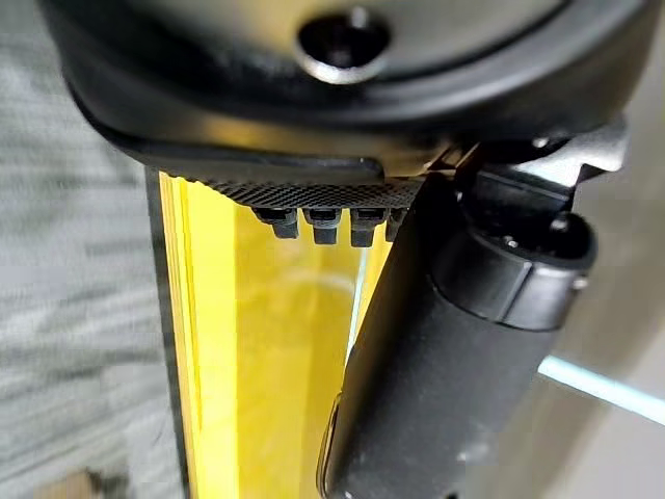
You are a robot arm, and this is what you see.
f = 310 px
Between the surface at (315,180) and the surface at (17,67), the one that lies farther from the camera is the surface at (17,67).
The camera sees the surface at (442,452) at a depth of 83mm.
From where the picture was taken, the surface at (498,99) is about 48mm away.
